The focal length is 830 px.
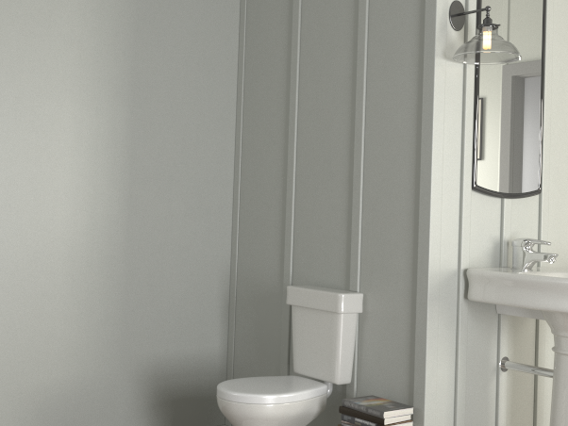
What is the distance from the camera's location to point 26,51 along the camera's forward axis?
320 centimetres

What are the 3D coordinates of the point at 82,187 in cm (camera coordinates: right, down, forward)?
(-82, -11, 336)

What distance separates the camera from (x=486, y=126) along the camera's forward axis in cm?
311

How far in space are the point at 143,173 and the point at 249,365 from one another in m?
0.97

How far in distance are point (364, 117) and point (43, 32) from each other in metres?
1.31

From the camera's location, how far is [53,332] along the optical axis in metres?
3.30

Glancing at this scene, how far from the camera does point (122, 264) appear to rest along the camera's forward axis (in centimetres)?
349

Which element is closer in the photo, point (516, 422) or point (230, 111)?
point (516, 422)

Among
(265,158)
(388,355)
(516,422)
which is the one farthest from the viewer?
(265,158)

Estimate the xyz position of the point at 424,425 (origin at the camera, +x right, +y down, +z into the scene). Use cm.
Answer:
(48, 73, 293)

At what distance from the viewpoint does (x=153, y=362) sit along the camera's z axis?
142 inches

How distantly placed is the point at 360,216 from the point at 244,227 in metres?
0.75

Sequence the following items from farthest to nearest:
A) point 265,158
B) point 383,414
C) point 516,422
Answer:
point 265,158, point 516,422, point 383,414

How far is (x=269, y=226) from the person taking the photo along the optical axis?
143 inches

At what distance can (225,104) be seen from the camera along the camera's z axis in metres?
3.81

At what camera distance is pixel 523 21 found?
10.6ft

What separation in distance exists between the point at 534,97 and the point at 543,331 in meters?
0.92

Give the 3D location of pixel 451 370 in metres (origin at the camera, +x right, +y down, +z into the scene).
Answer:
(0.60, 0.56, 3.03)

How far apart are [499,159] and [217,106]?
1.30 metres

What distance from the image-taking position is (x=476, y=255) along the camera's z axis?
123 inches

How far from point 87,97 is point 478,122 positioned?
5.09 ft

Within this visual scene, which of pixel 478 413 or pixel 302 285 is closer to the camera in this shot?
pixel 478 413

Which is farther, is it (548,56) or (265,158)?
(265,158)
